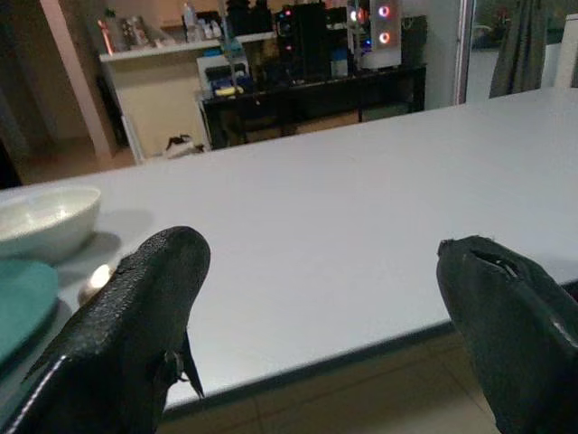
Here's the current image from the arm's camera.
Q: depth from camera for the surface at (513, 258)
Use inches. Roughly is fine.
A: Approximately 3 inches
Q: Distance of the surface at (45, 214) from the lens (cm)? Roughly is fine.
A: Approximately 48 centimetres
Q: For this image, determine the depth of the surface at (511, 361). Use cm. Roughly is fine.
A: Approximately 7 centimetres
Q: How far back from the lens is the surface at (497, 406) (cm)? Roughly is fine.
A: Approximately 8 centimetres
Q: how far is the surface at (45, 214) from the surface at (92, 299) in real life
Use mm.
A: Approximately 509 millimetres
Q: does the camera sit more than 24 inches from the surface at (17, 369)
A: No
